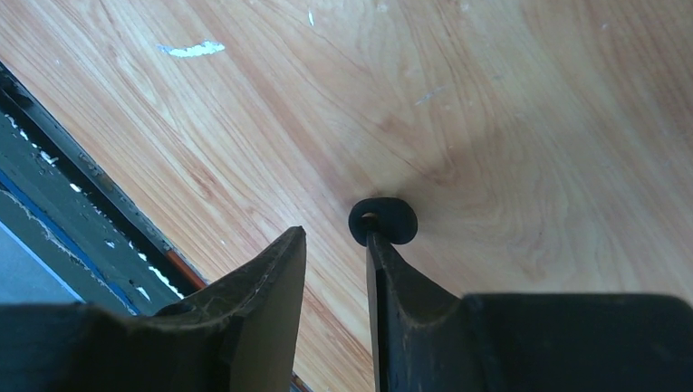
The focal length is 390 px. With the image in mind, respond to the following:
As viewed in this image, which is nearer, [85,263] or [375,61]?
[375,61]

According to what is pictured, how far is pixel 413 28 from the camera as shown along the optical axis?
11.6cm

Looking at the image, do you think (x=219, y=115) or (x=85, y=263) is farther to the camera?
(x=85, y=263)

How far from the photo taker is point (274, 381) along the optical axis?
3.75 inches

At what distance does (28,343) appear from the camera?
3.2 centimetres

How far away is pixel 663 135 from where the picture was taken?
104 mm

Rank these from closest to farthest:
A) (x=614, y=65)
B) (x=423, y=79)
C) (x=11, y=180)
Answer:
(x=614, y=65) → (x=423, y=79) → (x=11, y=180)

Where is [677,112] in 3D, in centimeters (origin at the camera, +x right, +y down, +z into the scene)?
(8.7, -2.2, 10.1)

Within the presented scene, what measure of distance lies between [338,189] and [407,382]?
10.4 centimetres

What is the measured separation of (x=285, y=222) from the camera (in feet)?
0.597

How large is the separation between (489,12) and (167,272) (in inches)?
9.48

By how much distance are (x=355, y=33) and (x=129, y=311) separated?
277 mm

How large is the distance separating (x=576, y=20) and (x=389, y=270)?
8.1 cm

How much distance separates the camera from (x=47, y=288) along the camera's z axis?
0.340m

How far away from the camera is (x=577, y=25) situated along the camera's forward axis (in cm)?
9.9

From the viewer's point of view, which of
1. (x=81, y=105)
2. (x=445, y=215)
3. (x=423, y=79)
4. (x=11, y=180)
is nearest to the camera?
(x=423, y=79)

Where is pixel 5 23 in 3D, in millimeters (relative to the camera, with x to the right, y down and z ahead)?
(-165, -84, 188)

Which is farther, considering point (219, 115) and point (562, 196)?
point (219, 115)

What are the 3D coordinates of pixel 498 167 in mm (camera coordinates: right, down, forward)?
(50, -10, 128)

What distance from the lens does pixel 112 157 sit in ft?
0.689

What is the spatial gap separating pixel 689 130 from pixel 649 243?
0.038 metres

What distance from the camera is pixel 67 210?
0.261 m

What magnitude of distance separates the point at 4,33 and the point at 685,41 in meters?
0.275
